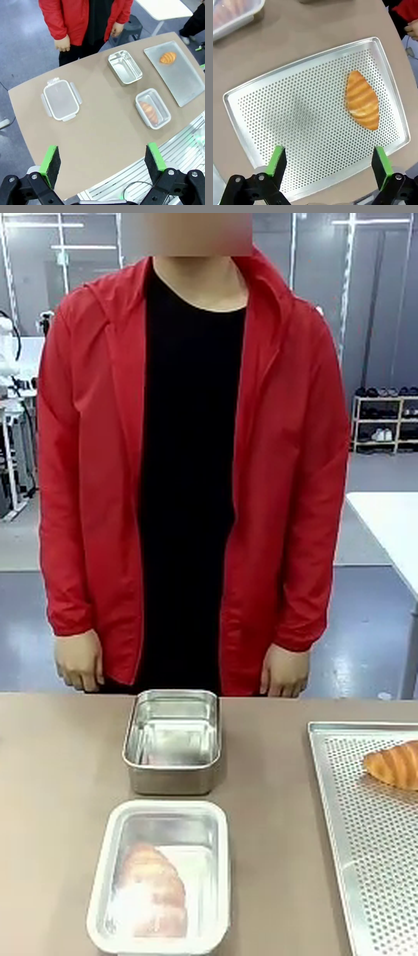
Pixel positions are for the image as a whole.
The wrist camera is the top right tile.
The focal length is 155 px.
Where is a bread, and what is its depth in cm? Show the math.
Pixel: (362, 106)
Edge pixels: (360, 73), (362, 127)
Apparent size = sqrt((362 - 360)^2 + (127 - 73)^2) = 54 px
Physical size ≈ 12.4 cm
Depth = focal length * physical size / apparent size = 155 * 12.4 / 54 = 35.6 cm
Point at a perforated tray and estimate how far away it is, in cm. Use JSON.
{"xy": [278, 115], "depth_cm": 33.3}
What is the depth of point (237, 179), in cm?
8.0
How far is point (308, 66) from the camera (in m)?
0.341
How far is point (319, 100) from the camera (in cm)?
35.0
